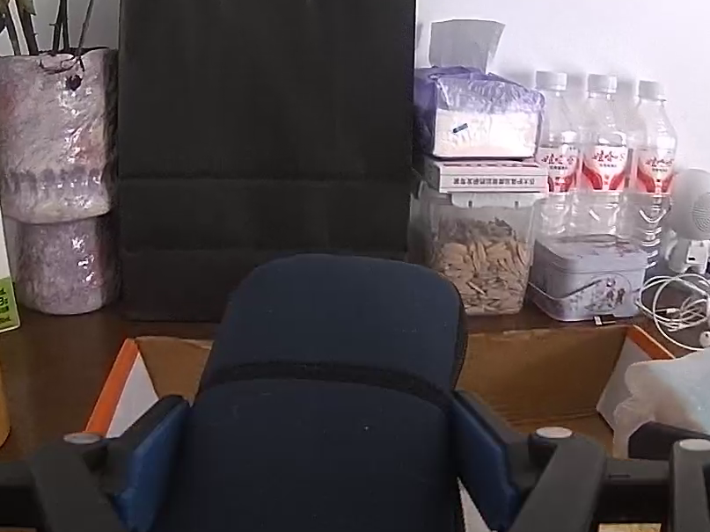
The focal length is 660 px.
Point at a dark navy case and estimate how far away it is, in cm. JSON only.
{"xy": [333, 414], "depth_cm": 13.2}
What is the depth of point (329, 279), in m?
0.163
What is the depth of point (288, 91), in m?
0.545
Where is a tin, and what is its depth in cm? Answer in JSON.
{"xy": [589, 278], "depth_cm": 58.1}
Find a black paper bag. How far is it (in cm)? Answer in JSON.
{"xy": [267, 133], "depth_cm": 55.3}
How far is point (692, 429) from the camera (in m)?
0.167
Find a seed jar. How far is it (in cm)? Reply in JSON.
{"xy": [479, 251], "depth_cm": 58.4}
